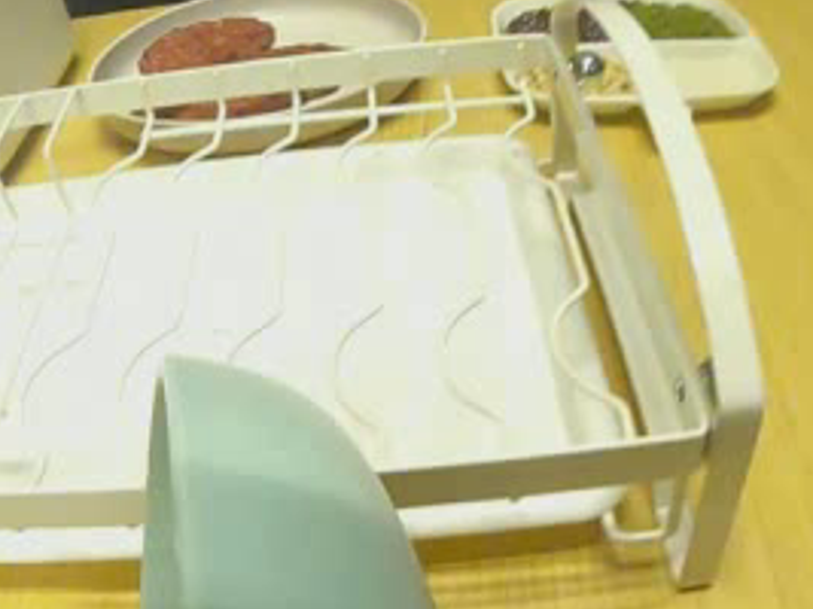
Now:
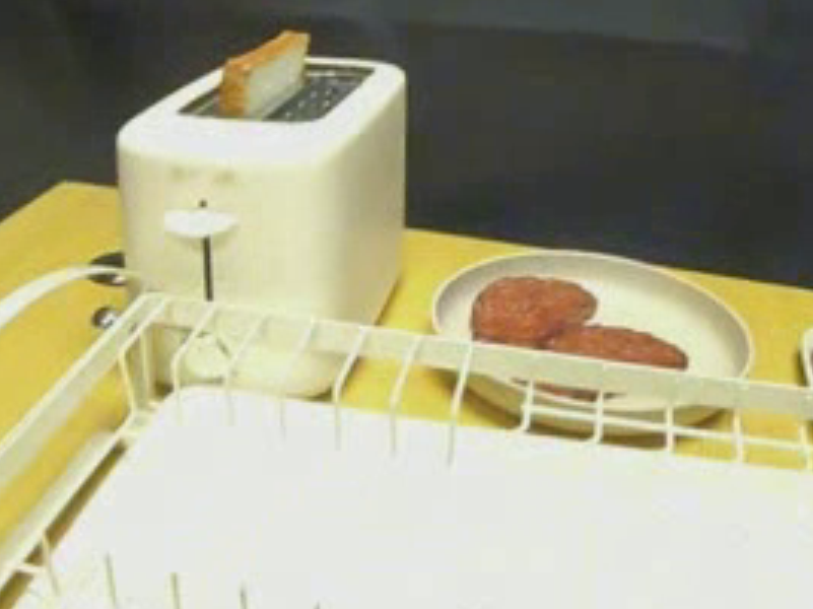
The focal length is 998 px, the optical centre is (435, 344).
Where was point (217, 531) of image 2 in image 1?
out of view
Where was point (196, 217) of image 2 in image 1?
out of view
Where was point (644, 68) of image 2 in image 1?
out of view
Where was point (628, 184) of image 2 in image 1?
out of view
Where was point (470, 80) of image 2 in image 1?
out of view
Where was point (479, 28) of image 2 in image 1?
out of view
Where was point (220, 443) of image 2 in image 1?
out of view
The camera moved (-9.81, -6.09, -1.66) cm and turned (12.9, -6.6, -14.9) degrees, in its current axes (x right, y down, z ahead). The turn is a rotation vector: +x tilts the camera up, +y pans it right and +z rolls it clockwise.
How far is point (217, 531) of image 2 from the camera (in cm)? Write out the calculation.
Match in image 1: out of view, so can't triangulate
Depth: about 41.8 cm
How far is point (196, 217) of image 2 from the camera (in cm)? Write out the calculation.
Match in image 1: out of view, so can't triangulate
Depth: about 46.4 cm
